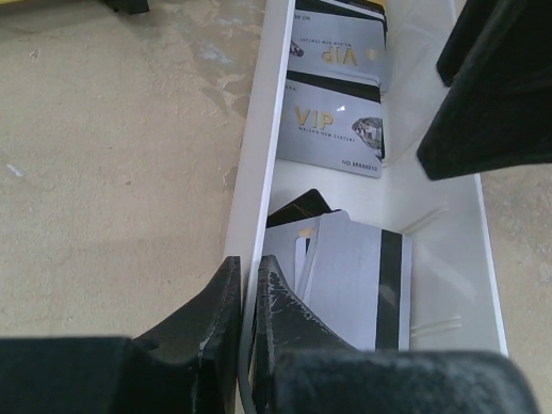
[INFO] farther one between the surface at (23,90) and the surface at (451,319): The surface at (23,90)
[INFO] farther one between the surface at (390,281) and the surface at (373,154): The surface at (373,154)
[INFO] farther one between the surface at (507,248) and the surface at (35,131): The surface at (507,248)
[INFO] the surface at (545,376) range from camera: 25.3 centimeters
[INFO] the surface at (390,281) to the surface at (545,376) dist: 13.4 centimeters
